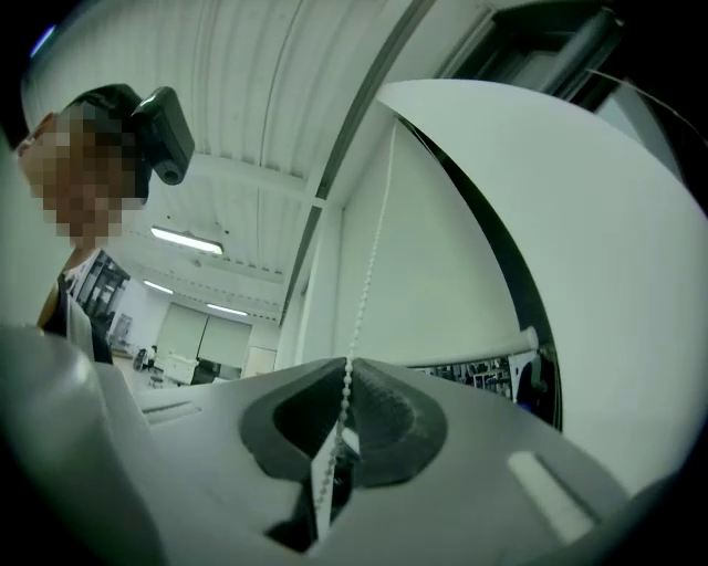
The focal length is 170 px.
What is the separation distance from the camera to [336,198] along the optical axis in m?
1.167

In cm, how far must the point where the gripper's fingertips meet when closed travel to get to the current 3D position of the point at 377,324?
35.3

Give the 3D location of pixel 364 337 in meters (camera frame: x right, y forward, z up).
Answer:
(0.038, 0.485, -0.181)

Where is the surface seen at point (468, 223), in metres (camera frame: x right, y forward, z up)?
(0.206, 0.252, 0.096)

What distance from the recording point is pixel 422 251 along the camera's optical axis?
0.353m

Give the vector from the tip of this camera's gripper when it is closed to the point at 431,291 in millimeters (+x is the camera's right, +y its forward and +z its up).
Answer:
(161, 196, 27)

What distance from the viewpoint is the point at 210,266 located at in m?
2.287

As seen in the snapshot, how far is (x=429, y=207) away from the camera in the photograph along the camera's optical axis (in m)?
0.356

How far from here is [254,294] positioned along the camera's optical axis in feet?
11.595

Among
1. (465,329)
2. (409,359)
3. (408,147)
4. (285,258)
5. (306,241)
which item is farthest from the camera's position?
(285,258)

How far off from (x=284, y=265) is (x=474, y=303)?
8.581 ft

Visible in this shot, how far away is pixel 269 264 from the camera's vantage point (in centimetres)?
249.5

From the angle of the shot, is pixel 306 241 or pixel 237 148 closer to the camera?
pixel 237 148

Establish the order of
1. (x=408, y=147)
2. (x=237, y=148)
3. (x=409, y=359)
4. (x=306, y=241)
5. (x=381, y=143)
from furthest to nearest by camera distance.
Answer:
1. (x=306, y=241)
2. (x=237, y=148)
3. (x=381, y=143)
4. (x=408, y=147)
5. (x=409, y=359)

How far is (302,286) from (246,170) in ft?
5.433

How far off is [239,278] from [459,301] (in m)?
3.554

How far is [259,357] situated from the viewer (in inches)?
176.31

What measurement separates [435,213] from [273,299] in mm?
3966

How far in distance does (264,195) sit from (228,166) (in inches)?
17.24

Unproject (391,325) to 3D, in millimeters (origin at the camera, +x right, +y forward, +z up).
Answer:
(95, 389, -116)

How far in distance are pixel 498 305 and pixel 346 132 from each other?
129.9 centimetres

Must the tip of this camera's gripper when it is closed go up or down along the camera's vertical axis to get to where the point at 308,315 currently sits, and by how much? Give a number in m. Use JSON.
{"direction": "down", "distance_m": 0.126}

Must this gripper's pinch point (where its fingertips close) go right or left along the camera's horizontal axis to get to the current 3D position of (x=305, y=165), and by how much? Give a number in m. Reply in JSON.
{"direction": "left", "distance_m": 0.374}

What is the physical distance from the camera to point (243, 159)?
110.9cm

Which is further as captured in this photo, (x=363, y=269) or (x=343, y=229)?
(x=343, y=229)

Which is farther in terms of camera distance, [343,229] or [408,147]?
[343,229]

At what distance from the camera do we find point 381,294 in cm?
46.9
